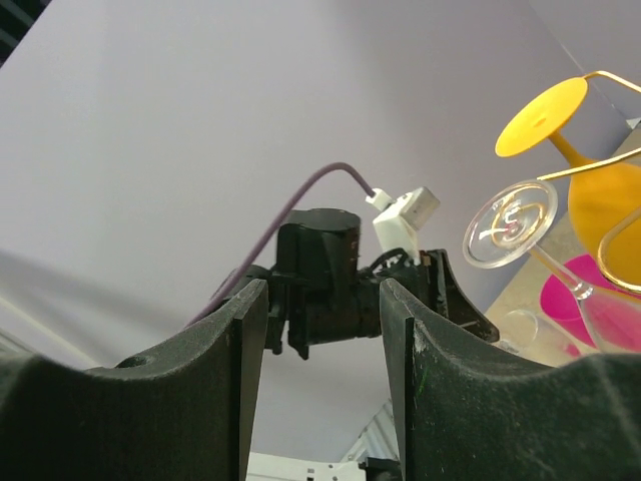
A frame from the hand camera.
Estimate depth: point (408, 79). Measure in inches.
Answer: 27.7
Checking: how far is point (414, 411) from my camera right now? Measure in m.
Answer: 0.093
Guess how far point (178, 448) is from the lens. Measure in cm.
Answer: 6.6
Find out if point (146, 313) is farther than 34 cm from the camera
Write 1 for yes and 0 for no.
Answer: 1
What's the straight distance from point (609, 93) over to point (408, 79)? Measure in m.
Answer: 0.407
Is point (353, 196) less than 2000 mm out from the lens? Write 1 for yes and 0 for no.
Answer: 1
